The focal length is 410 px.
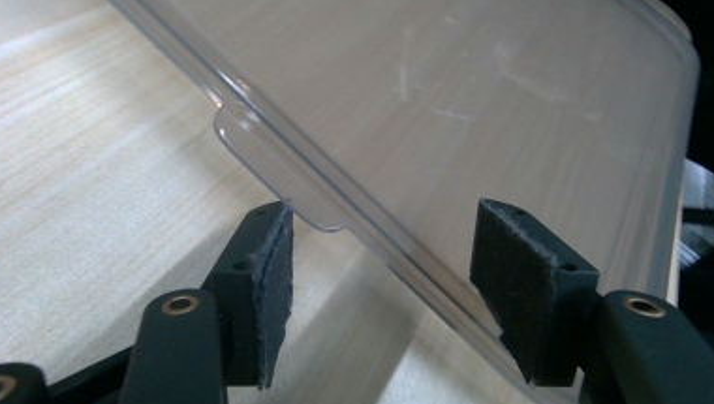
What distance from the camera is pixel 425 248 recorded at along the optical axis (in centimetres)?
12.1

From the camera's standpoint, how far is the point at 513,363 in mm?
109

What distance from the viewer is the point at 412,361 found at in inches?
4.43

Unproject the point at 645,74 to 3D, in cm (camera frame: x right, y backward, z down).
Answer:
(17.8, -25.5, -7.9)

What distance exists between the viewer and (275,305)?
77mm

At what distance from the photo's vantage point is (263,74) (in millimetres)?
140

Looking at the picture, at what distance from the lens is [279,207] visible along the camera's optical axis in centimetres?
8.9

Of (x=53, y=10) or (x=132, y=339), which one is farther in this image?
(x=53, y=10)

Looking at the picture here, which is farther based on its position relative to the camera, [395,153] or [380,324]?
[395,153]

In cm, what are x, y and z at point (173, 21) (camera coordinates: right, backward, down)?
(-6.2, -13.6, -6.1)

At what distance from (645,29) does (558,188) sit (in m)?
0.197

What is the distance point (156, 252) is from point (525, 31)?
0.705 ft

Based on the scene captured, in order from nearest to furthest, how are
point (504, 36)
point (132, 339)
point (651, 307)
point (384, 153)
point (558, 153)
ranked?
point (651, 307) → point (132, 339) → point (384, 153) → point (558, 153) → point (504, 36)

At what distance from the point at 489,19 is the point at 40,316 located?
224 mm

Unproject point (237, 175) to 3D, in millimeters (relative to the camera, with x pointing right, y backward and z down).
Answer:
(-35, -119, -8)

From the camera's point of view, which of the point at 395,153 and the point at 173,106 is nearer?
the point at 173,106

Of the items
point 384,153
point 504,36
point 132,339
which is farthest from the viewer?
point 504,36

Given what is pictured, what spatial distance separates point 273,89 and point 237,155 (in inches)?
1.20

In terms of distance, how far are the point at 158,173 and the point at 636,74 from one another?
0.894 feet

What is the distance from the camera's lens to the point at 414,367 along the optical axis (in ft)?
0.367

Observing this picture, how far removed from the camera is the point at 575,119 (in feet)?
0.667

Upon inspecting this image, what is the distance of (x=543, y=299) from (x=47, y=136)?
122 millimetres

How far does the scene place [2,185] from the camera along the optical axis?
0.095 meters
